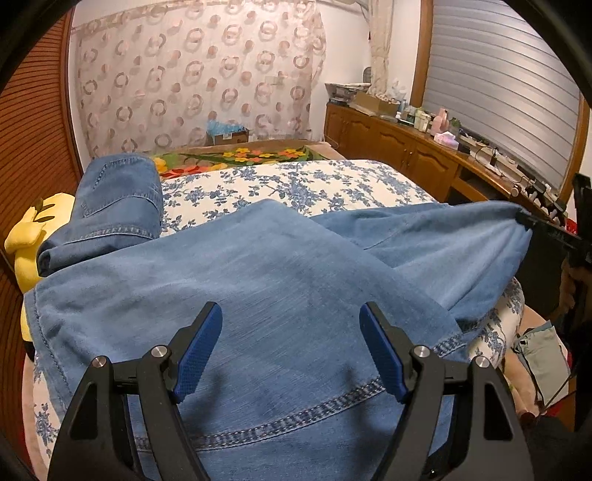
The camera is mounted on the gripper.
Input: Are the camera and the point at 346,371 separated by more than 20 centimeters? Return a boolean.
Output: false
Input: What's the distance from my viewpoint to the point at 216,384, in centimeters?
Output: 10.6 centimeters
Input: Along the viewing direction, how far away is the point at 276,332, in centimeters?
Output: 13.3 centimeters
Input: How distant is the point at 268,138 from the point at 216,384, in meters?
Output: 2.153 meters
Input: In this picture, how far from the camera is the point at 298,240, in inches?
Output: 7.6 inches
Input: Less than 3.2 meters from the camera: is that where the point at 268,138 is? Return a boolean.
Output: true
